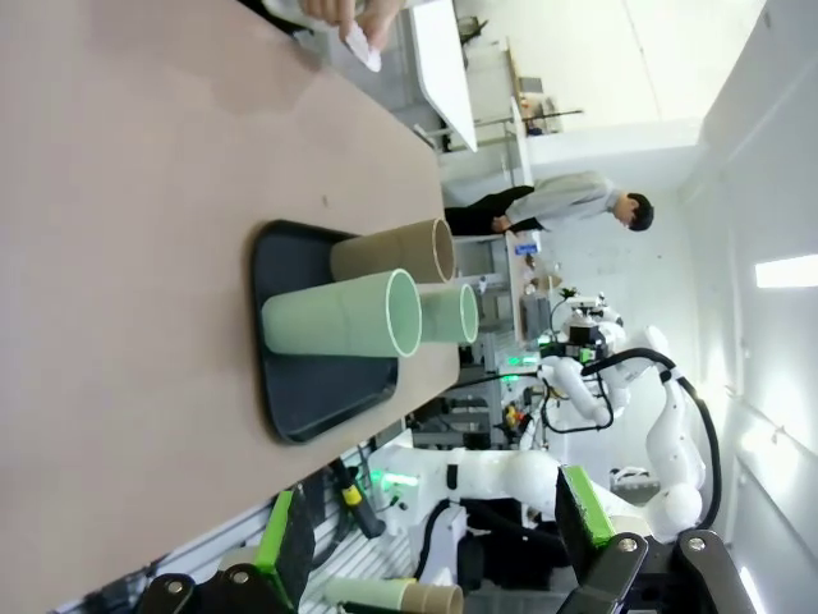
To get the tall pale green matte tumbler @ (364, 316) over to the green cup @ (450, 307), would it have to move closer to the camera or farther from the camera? farther
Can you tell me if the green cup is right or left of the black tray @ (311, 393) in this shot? right
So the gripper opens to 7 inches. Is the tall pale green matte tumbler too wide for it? no
